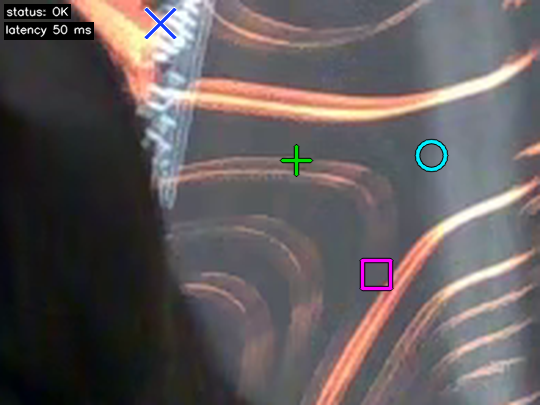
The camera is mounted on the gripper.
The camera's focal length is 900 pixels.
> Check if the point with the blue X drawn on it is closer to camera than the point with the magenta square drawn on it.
yep
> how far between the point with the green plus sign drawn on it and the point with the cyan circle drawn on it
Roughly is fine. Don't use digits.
thirty-five millimetres
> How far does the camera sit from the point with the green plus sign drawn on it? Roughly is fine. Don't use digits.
one hundred sixty-nine millimetres
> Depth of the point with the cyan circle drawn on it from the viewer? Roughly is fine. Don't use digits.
one hundred ninety-two millimetres
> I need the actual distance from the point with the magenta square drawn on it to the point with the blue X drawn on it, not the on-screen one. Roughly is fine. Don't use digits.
seventy-three millimetres
